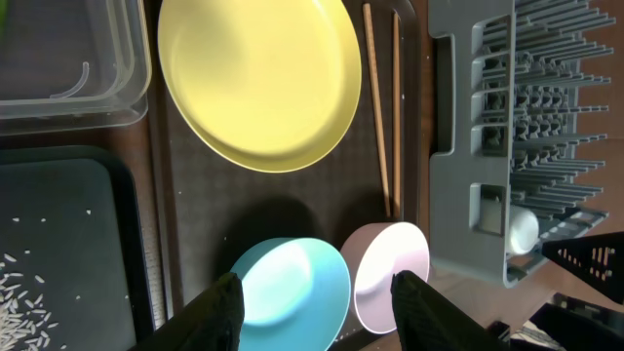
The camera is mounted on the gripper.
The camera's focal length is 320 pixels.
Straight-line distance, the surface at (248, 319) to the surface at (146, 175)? About 155 millimetres, straight-line.
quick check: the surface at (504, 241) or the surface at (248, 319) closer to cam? Pretty sure it's the surface at (248, 319).
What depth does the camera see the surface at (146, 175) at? Close to 229 millimetres.
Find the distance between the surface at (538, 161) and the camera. Estimated at 623 millimetres.
